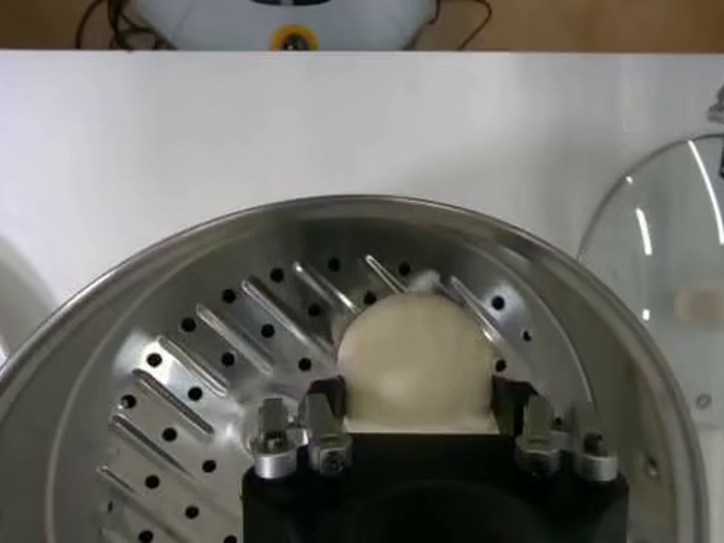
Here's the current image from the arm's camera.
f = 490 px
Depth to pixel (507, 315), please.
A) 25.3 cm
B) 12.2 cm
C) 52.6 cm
A) 25.3 cm

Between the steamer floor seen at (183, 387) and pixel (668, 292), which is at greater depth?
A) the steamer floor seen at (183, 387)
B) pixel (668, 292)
B) pixel (668, 292)

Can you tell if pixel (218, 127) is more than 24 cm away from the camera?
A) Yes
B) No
A) Yes

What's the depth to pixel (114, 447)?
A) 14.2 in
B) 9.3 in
B) 9.3 in

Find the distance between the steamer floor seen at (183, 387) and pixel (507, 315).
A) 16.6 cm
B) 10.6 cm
A) 16.6 cm

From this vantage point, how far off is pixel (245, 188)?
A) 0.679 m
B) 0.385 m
B) 0.385 m

